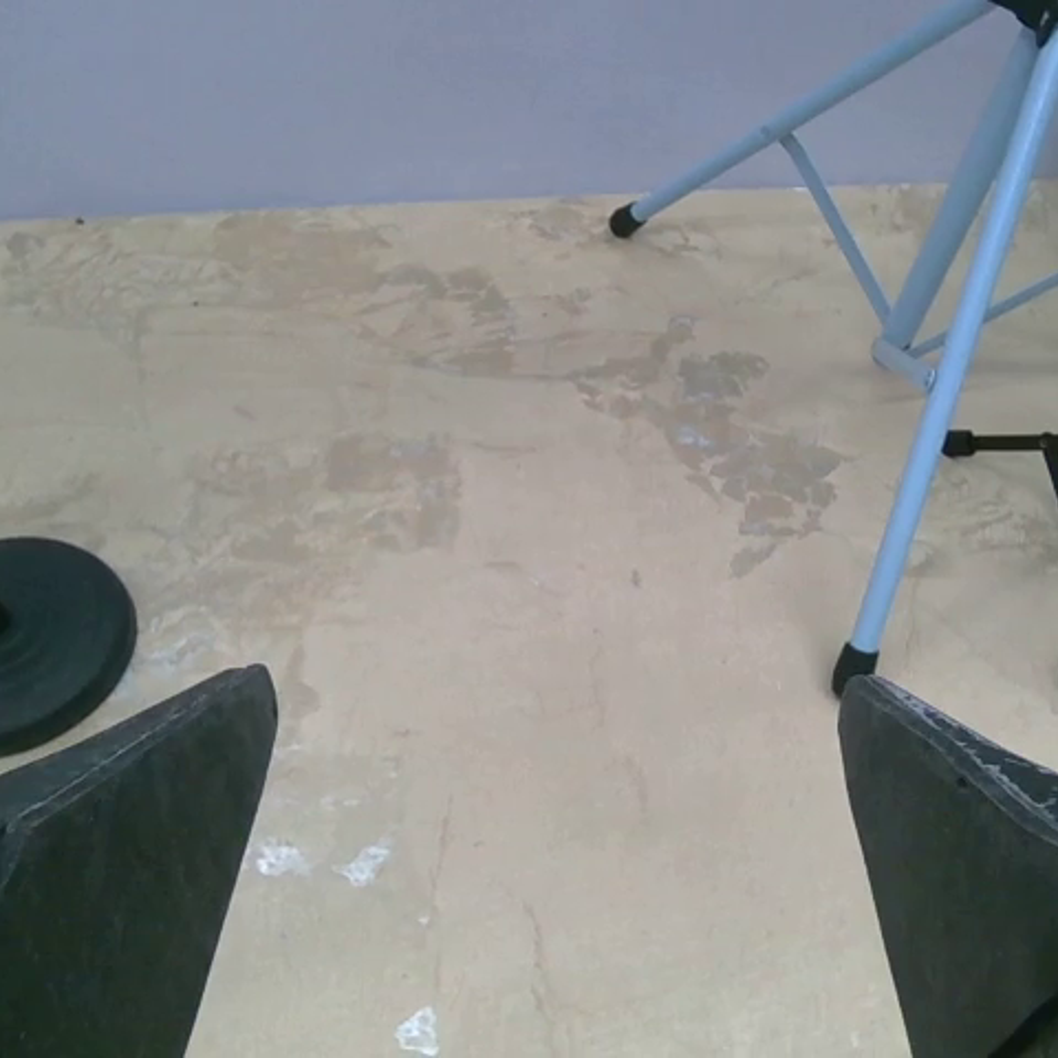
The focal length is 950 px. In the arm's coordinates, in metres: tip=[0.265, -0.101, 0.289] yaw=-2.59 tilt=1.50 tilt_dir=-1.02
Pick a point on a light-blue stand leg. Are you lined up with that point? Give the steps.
Light-blue stand leg: at (1054, 56)
Spot straight below the gripper: (506, 1039)
Offset right in the image ≈ 0.197 m
Offset up in the image ≈ 0.326 m
Image right, in the arm's axes = (cos(yaw), sin(yaw)) = (cos(-2.59), sin(-2.59)) = (-0.852, -0.524)
Image up, in the arm's axes = (-sin(yaw), cos(yaw)) = (0.524, -0.852)
Move = offset right × image right + offset up × image up = 0.197 × (-0.852, -0.524) + 0.326 × (0.524, -0.852) = (0.003, -0.381) m
New position = tip + move = (0.265, -0.101) + (0.003, -0.381) = (0.268, -0.482) m
Length of the move = √(0.003² + (-0.381)²) = 0.381 m
Lined up (within 0.02 m)? 0.381 ≥ 0.02, so no
